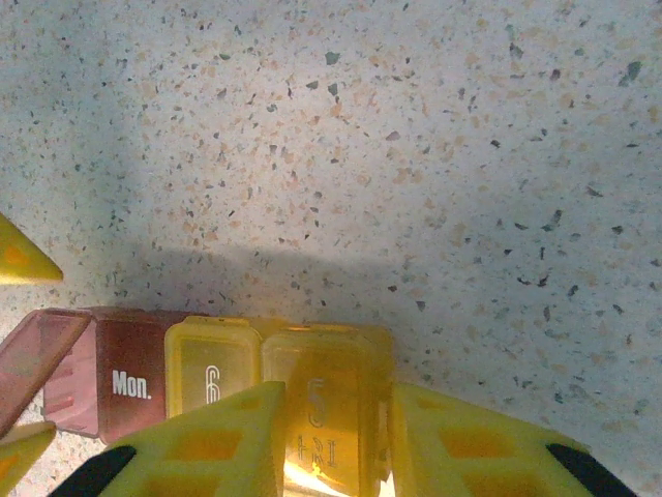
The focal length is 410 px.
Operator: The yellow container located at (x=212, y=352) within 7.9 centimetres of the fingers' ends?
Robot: yep
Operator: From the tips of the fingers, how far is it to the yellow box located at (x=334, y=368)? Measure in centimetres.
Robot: 0.9 centimetres
